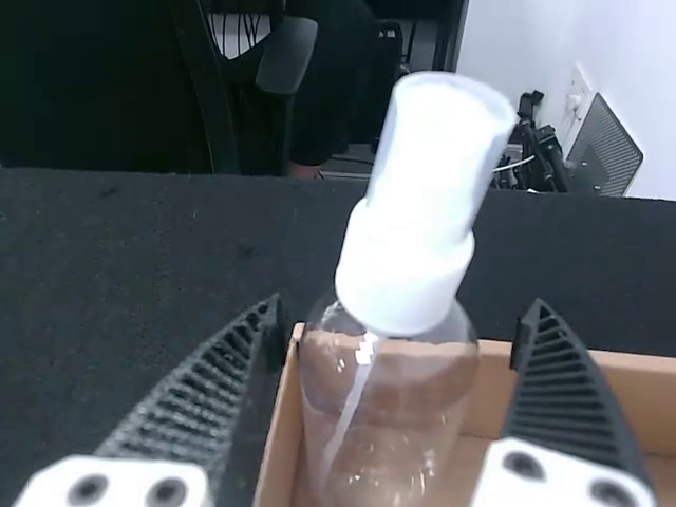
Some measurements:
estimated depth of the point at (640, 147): 37.3 inches.
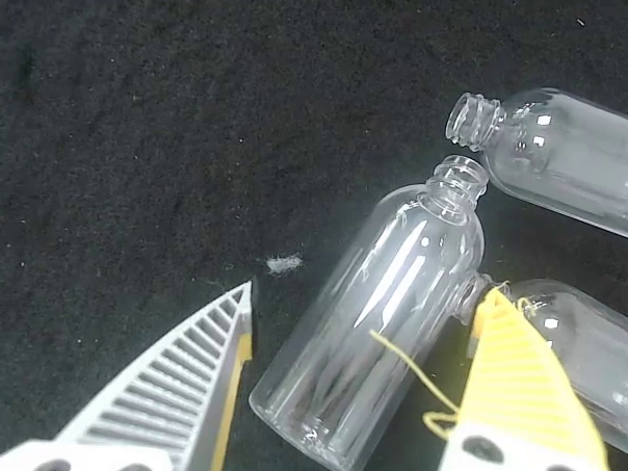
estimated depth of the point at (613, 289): 7.5 inches.
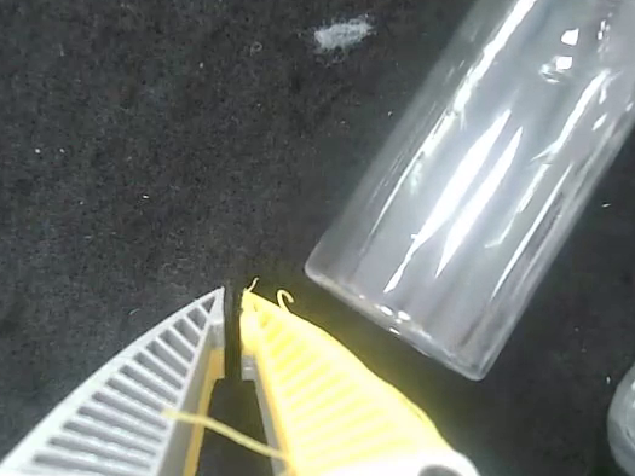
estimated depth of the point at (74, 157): 5.1 inches.
